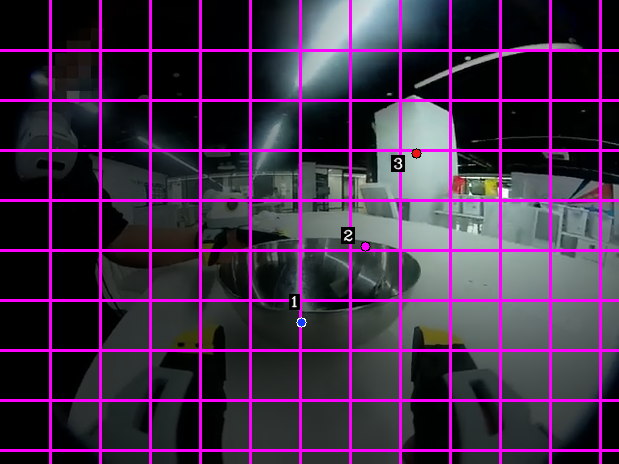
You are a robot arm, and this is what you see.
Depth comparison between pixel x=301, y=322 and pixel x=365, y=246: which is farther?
pixel x=365, y=246

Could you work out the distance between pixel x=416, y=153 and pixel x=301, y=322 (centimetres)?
319

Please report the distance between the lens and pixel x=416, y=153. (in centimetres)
266

